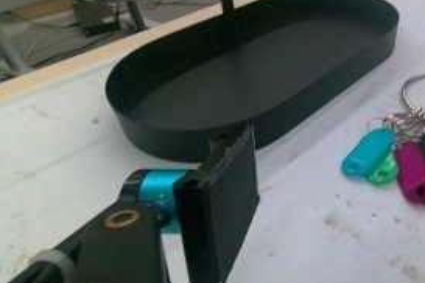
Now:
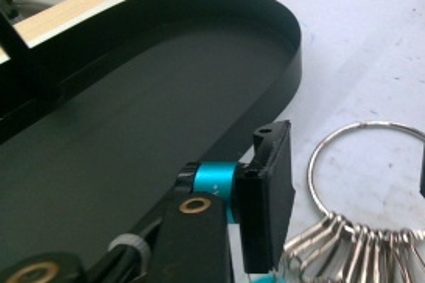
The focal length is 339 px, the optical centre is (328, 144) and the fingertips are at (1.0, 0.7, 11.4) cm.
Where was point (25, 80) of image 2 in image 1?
[224, 28]
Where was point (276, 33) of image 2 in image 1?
[374, 22]
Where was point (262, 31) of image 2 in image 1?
[363, 21]
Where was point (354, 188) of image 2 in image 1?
out of view
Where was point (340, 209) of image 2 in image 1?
[424, 109]
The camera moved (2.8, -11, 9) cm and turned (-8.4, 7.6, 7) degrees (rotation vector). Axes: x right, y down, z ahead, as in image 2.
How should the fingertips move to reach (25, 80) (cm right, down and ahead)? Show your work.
Match in image 1: (224, 28)
Lens distortion: small
With the camera's turn undone = (224, 28) rotated by (8.4, -7.6, -7) degrees = (145, -21)
Parallax in x = 145 - 25 = 120 px
Pixels from centre = 145 - 328 = -183 px
Depth = (focal length * move right - pixels from centre * move ahead) / parallax = (339 * 2.8 - (-183) * 9) / 120 = (949.2 - (-1647)) / 120 = 2596.2 / 120 = 21.6 cm
Right of the camera ≈ -19.5 cm
Down from the camera ≈ -4.2 cm
Offset = (right, down, depth) - fingertips = (-19.5, -4.2, 21.6) - (1.0, 0.7, 11.4) = (-20.5, -4.9, 10.2) cm
Is that point where the fingertips would close? no
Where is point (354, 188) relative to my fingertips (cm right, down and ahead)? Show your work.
Match in image 1: out of view, so can't triangulate
Depth by eye ≈ 19.5 cm
Right of the camera = (x - centre x) * depth / focal length = (354 - 328) * 19.5 / 339 = 1.5 cm
Down from the camera = (y - centre y) * depth / focal length = (188 - 144) * 19.5 / 339 = 2.5 cm
Offset = (right, down, depth) - fingertips = (1.5, 2.5, 19.5) - (1.0, 0.7, 11.4) = (0.5, 1.8, 8.1) cm
Is that point where the fingertips would close? no
